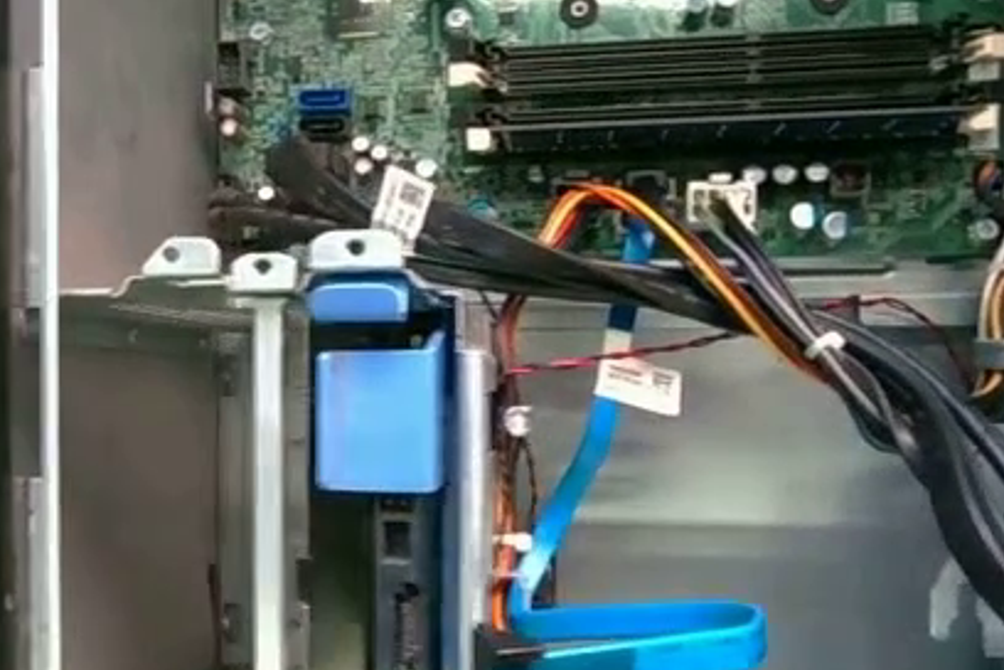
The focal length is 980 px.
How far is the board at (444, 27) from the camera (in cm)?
31.0
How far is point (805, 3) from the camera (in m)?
0.295
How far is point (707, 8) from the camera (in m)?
0.300
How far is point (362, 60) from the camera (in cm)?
32.0
